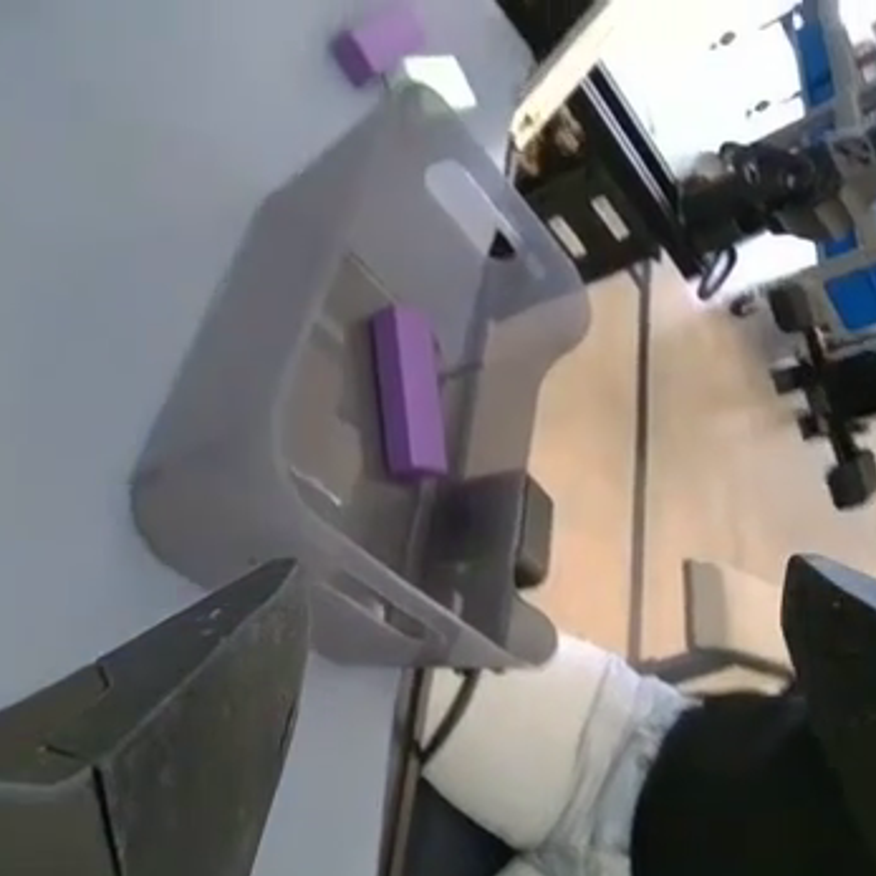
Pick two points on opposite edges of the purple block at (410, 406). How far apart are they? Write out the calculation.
True size ≈ 8.0 cm
Endpoints: (400, 305), (418, 478)
Size in pixels = √((418 - 400)² + (478 - 305)²) = 174 px
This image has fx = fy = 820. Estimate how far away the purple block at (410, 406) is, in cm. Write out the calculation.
Depth = focal length · true size / size in pixels = 820 · 8.0 / 174 = 37.7 cm
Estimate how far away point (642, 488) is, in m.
2.528
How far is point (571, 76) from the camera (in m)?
0.555
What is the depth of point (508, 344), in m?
0.404
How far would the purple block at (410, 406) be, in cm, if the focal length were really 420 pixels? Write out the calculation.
Depth = focal length · true size / size in pixels = 420 · 8.0 / 174 = 19.3 cm
